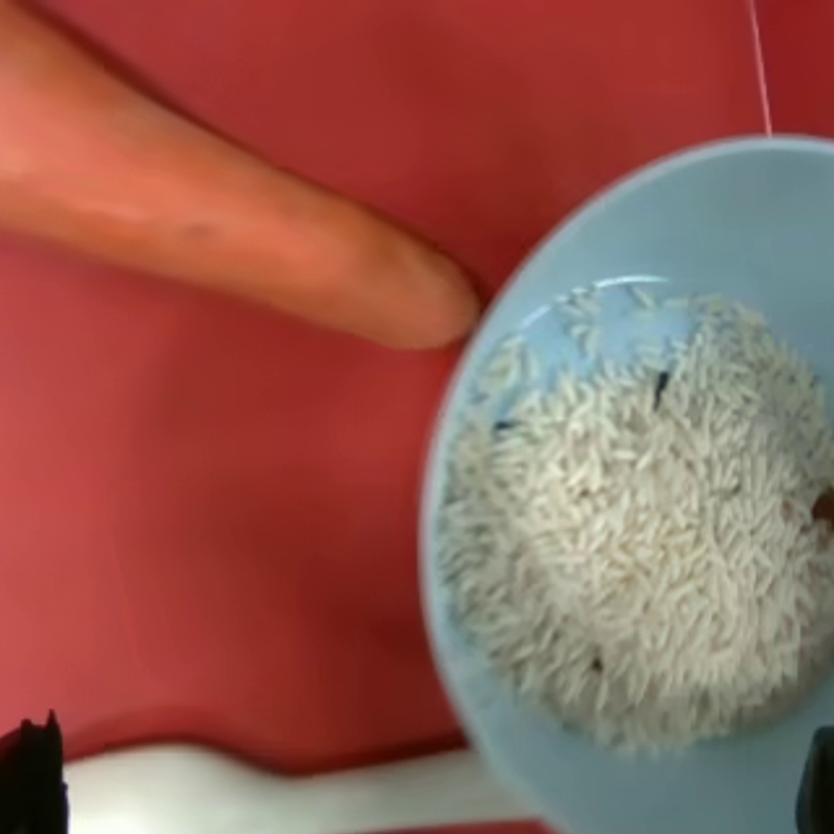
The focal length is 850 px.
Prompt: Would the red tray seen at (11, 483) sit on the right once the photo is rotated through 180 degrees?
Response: Yes

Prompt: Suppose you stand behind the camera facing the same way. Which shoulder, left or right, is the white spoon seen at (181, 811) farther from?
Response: Right

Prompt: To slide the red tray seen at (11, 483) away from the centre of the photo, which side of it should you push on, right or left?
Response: Right

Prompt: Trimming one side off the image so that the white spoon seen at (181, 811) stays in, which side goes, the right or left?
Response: Right

